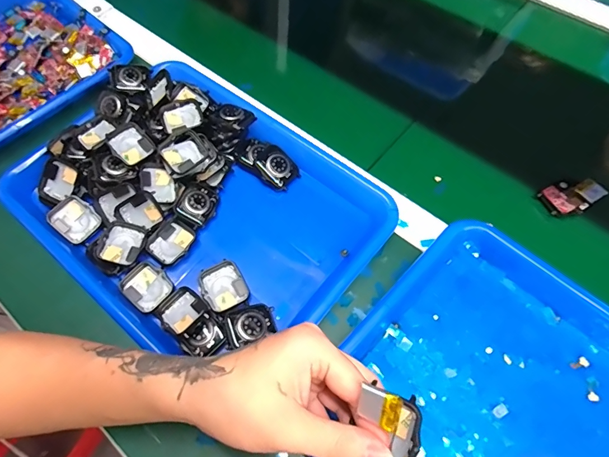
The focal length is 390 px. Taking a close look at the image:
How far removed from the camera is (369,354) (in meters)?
0.336

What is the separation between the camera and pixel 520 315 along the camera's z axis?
1.183 ft

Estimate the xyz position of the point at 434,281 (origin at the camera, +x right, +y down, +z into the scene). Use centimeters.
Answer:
(11.5, 4.8, 36.7)

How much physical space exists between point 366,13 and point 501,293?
58.2 centimetres

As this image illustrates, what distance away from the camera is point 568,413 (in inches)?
12.99

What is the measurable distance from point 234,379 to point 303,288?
0.149 meters

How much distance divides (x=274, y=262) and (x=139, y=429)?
0.181m

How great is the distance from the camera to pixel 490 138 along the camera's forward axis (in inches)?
39.04

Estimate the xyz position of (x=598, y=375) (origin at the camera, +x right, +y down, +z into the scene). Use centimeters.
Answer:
(23.5, 11.9, 34.3)

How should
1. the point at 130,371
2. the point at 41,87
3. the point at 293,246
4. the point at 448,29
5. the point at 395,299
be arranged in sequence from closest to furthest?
1. the point at 130,371
2. the point at 395,299
3. the point at 293,246
4. the point at 41,87
5. the point at 448,29

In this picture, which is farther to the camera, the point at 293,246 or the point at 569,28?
the point at 569,28

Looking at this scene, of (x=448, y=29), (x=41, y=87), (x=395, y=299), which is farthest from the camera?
(x=448, y=29)

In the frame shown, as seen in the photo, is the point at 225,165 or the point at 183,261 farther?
the point at 225,165

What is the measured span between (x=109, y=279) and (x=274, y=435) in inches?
8.94

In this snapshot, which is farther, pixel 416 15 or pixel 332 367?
pixel 416 15

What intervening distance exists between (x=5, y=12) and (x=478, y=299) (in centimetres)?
67.1

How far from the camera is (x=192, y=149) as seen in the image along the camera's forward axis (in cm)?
39.4

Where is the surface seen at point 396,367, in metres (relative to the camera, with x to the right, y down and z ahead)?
(0.074, 0.115, 0.332)

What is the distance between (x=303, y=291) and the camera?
1.189ft

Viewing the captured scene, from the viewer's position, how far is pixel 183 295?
34.2 cm

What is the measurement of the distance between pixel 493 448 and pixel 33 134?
54.5cm

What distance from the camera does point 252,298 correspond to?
35.0cm

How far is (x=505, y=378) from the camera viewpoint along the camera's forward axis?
13.14 inches
